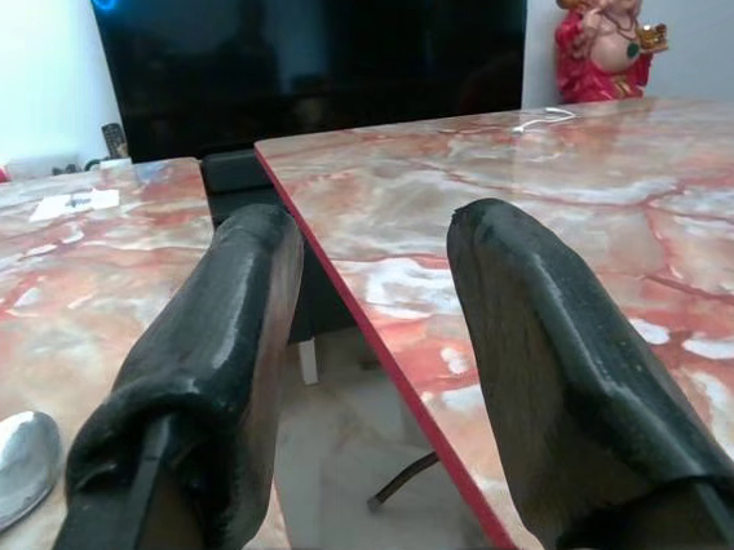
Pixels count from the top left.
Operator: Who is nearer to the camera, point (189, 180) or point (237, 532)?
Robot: Point (237, 532)
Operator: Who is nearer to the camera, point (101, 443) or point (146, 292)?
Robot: Point (101, 443)
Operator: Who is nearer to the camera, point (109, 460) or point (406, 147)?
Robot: Point (109, 460)
